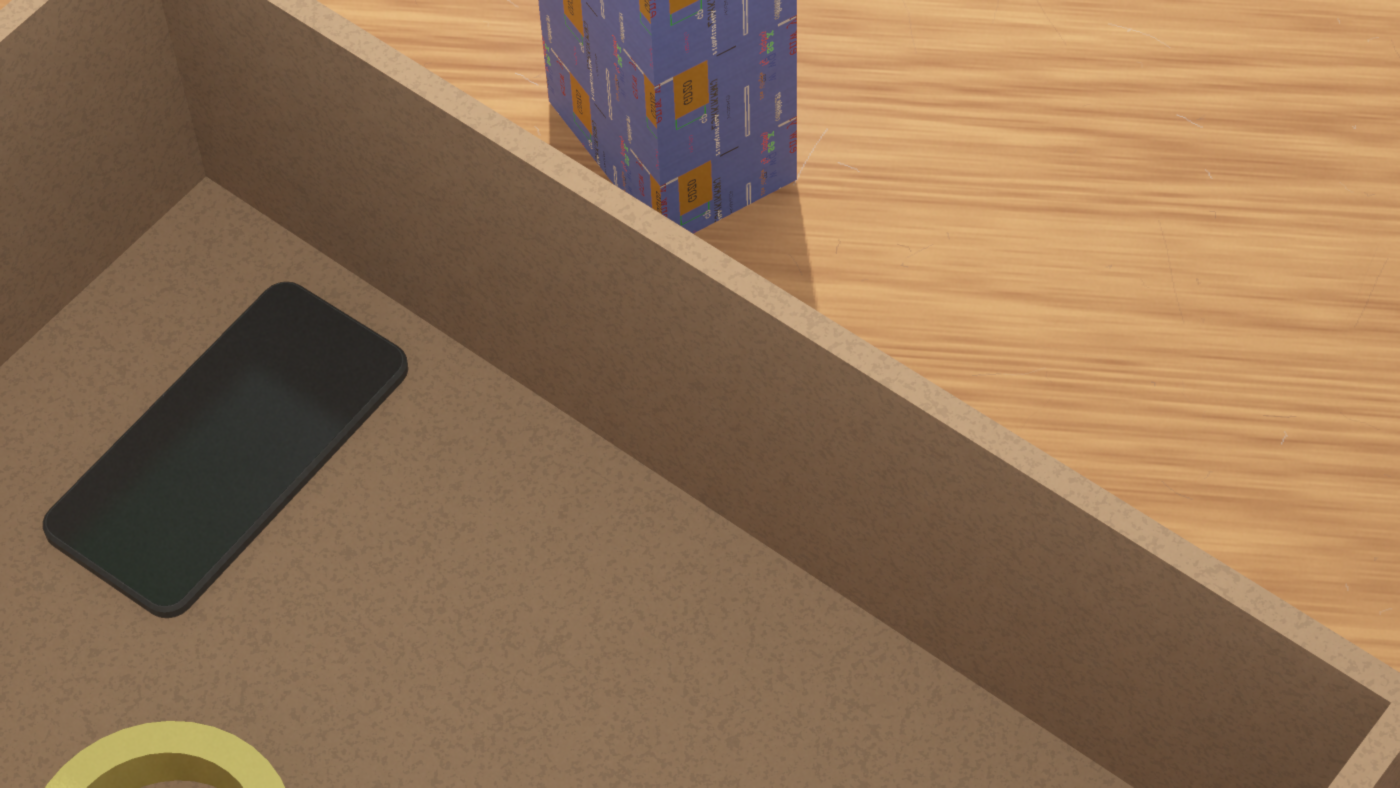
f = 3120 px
Q: How far away from the viewer does the phone located at column 225, row 449 sit in m? Round it.
A: Around 1.3 m.
Q: the depth at point column 591, row 598 in m? Round it.
A: Its depth is about 1.3 m.
Q: quick q: point column 363, row 139 under 0.66 m from the cam?
A: No
Q: Let me know the depth of point column 353, row 753. (in m) Round it.
A: The depth is 1.2 m.
Q: Is point column 102, row 257 less than 0.6 m from the camera?
A: No
Q: So how far away from us is point column 103, row 353 in this picture in m? Round it.
A: Approximately 1.3 m.
Q: Roughly how far is point column 606, row 416 from point column 103, row 353 in the actual scene in m? Round it.
A: ~0.2 m
